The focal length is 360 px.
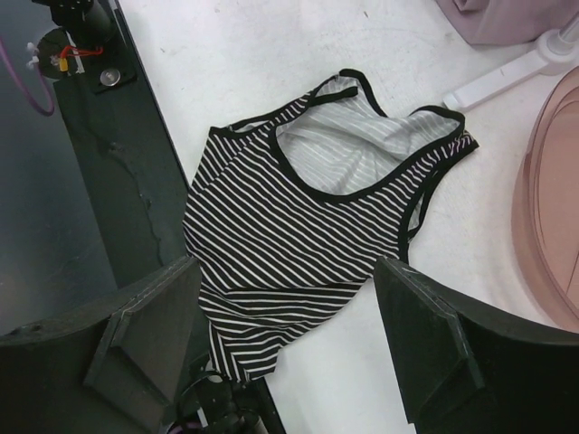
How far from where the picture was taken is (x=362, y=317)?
0.448 m

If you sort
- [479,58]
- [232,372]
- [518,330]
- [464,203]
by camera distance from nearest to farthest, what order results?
[518,330], [232,372], [464,203], [479,58]

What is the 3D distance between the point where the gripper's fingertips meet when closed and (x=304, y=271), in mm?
254

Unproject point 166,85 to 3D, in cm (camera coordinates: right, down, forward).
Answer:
(-18.1, -19.5, 53.0)

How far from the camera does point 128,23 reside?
0.558 m

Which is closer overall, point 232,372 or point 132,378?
point 132,378

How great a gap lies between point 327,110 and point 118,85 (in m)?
0.314

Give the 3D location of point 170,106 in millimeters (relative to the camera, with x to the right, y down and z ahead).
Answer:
(-172, -161, 522)

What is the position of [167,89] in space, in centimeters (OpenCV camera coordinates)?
(-17.9, -18.8, 52.8)

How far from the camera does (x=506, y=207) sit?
471 mm

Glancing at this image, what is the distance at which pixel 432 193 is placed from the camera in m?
0.450

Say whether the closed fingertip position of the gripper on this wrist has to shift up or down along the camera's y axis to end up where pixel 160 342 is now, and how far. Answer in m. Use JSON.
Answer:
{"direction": "down", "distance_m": 0.020}

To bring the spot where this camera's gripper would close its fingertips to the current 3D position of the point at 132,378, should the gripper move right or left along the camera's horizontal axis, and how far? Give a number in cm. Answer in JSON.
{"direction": "left", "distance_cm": 3.7}

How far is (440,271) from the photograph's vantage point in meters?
0.457

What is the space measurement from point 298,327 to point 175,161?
28.3 centimetres

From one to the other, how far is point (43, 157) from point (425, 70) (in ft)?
1.875

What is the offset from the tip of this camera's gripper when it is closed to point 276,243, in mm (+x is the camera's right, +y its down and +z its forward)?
(-10, 14, 264)

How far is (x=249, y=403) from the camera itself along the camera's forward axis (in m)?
0.419

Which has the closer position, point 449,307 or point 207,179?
point 449,307

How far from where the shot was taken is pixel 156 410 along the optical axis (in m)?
0.106

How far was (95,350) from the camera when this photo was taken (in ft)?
0.239

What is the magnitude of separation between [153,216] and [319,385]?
30.9cm

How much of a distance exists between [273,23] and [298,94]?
0.420 feet

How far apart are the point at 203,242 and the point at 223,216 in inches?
1.52

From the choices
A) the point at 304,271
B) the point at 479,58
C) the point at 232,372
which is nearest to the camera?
the point at 304,271

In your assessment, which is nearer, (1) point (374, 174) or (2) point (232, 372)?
(2) point (232, 372)

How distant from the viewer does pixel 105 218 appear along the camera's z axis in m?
0.488
